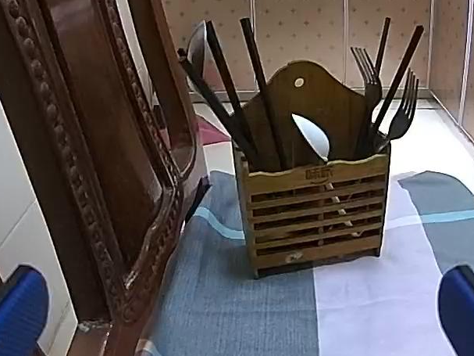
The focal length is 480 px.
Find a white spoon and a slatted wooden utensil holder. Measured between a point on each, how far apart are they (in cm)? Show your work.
White spoon: pixel (313, 135), depth ≈ 41.4 cm
Slatted wooden utensil holder: pixel (311, 210), depth ≈ 44.2 cm
Offset across the image ≈ 7.0 cm
Depth offset = 44.2 - 41.4 = 2.8 cm
Total distance = sqrt(offset across the image^2 + depth offset^2) = sqrt(7.0^2 + 2.8^2) = 7.5 cm
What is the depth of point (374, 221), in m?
0.46
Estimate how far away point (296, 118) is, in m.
0.42
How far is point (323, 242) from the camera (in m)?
0.46
